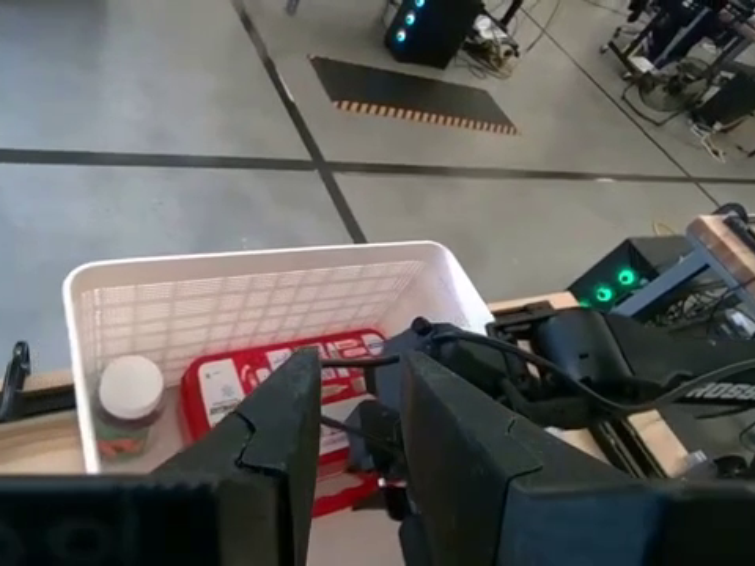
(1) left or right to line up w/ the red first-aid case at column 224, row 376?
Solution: Left
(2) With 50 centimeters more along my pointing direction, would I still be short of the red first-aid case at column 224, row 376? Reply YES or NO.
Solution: NO
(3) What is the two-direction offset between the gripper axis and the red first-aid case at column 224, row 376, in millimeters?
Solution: Left by 104 millimeters, down by 196 millimeters
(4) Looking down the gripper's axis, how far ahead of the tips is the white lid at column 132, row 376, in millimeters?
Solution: 281 millimeters
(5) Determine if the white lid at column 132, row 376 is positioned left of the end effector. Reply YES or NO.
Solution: YES
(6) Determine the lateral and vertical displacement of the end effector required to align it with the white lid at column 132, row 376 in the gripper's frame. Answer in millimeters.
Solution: Left by 169 millimeters, down by 162 millimeters
